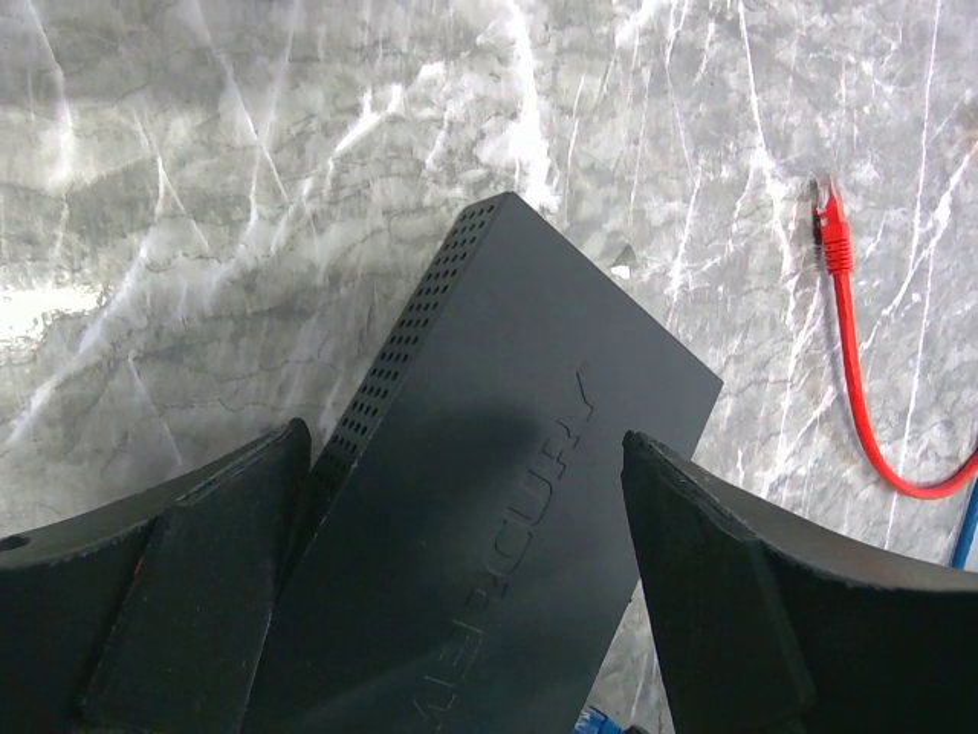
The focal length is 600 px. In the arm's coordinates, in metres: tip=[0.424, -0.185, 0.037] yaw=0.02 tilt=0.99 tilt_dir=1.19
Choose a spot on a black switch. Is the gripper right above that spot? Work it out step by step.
Black switch: at (505, 506)
Spot straight below the gripper: (462, 441)
Gap right in the image ≈ 0.011 m
Gap up in the image ≈ -0.016 m
Image right, in the arm's axes = (cos(yaw), sin(yaw)) = (cos(0.02), sin(0.02)) = (1.000, 0.020)
Image up, in the arm's axes = (-sin(yaw), cos(yaw)) = (-0.020, 1.000)
Move = gap right × image right + gap up × image up = 0.011 × (1.000, 0.020) + (-0.016) × (-0.020, 1.000) = (0.011, -0.016) m
New position = tip + move = (0.424, -0.185) + (0.011, -0.016) = (0.435, -0.201) m
Length of the move = √(0.011² + (-0.016)²) = 0.019 m
Lined up (within 0.02 m)? 0.019 < 0.02, so yes
